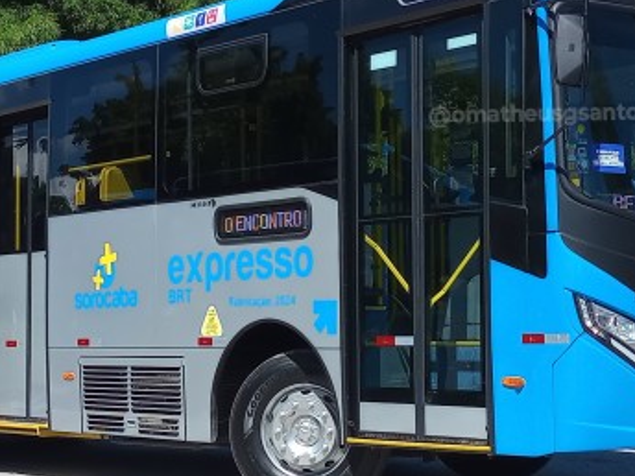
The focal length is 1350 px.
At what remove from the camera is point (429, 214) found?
26.7 feet

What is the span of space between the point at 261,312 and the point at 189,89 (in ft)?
5.92

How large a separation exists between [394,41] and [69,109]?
3511 mm

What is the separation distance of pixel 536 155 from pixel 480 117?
52 cm

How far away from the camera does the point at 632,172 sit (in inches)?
302

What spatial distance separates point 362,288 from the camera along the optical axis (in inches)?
335

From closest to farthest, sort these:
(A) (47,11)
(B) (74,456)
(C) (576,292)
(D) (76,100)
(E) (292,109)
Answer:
(C) (576,292), (E) (292,109), (D) (76,100), (B) (74,456), (A) (47,11)

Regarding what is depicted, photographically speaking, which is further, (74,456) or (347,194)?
(74,456)

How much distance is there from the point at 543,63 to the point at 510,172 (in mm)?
632

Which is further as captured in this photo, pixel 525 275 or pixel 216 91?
pixel 216 91

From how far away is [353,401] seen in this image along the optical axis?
333 inches

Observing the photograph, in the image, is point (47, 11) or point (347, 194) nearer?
point (347, 194)

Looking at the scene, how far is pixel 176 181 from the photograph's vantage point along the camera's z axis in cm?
986

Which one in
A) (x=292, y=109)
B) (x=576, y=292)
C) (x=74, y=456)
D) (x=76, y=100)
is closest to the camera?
(x=576, y=292)

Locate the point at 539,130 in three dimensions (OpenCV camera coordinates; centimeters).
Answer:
(123, -60, 752)

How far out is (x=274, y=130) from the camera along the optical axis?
9118 mm

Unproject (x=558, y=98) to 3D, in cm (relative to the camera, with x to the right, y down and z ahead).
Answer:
(133, -77, 751)

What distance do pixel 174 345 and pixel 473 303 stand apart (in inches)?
111

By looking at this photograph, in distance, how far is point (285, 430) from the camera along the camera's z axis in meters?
9.10

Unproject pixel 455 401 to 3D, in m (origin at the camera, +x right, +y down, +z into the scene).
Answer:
(0.79, 0.94, 7.88)

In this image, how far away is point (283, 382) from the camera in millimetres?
9002

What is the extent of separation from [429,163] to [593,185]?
1076mm

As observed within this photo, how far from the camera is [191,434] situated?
964cm
